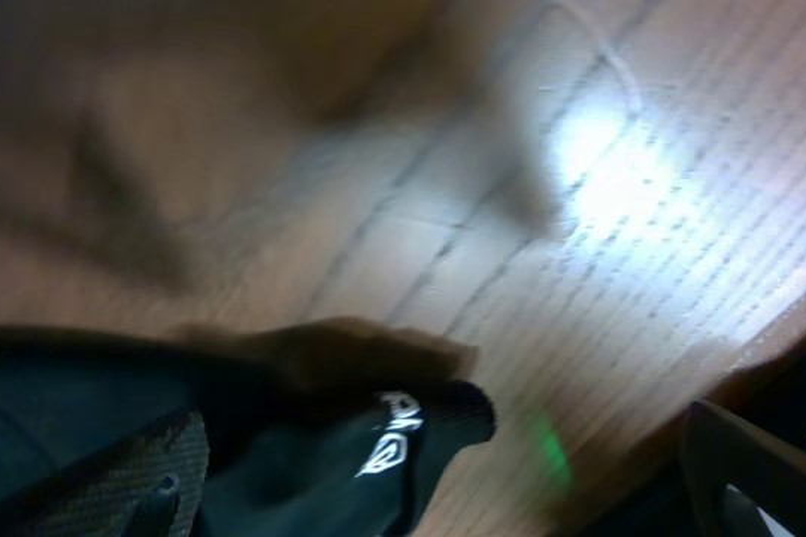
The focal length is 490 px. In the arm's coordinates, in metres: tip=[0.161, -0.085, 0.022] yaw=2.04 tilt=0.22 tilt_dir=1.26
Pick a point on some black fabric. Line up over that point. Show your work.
Black fabric: at (66, 388)
Where the gripper would land: (415, 319)
Offset right in the picture ≈ -0.088 m
Offset up in the picture ≈ -0.010 m
Picture right, in the arm's axes = (cos(yaw), sin(yaw)) = (cos(2.04), sin(2.04)) = (-0.452, 0.892)
Picture up, in the arm's axes = (-sin(yaw), cos(yaw)) = (-0.892, -0.452)
Move = offset right × picture right + offset up × picture up = -0.088 × (-0.452, 0.892) + (-0.010) × (-0.892, -0.452) = (0.049, -0.074) m
New position = tip + move = (0.161, -0.085) + (0.049, -0.074) = (0.210, -0.159) m
Distance to move = √(0.049² + (-0.074)²) = 0.089 m
Lined up before moving (within 0.02 m)? 0.089 ≥ 0.02, so no
